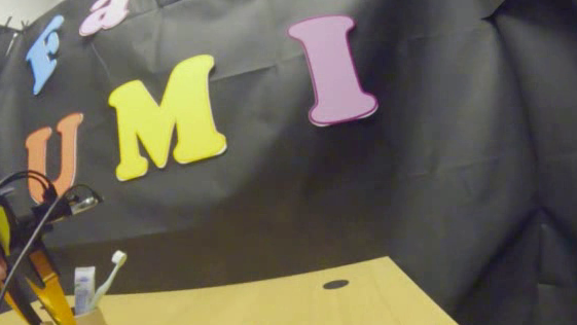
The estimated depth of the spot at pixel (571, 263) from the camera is 0.502 metres.
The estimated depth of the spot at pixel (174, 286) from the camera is 0.828 metres.
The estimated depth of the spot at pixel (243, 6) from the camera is 0.959 metres.
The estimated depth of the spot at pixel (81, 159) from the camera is 0.971 metres.
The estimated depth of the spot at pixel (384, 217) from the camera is 0.775 metres.
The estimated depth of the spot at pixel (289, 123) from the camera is 0.818 metres.
